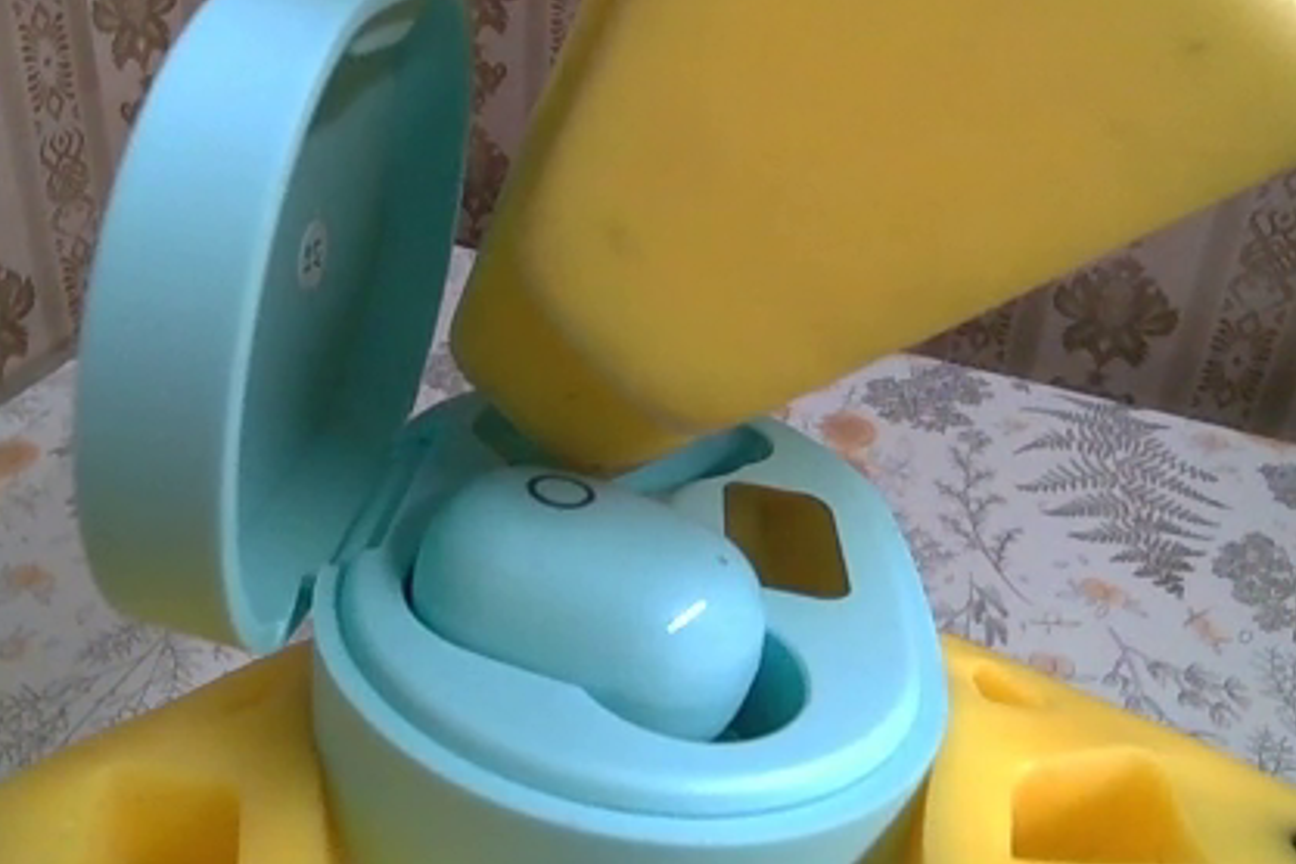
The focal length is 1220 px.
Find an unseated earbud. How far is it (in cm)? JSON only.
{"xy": [570, 579], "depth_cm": 7.2}
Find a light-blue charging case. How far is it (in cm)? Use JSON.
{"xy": [592, 859], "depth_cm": 6.5}
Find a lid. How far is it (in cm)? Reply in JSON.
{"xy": [299, 393], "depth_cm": 9.1}
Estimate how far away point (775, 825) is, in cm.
6.5
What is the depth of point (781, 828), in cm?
6.5
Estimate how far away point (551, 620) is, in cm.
7.2
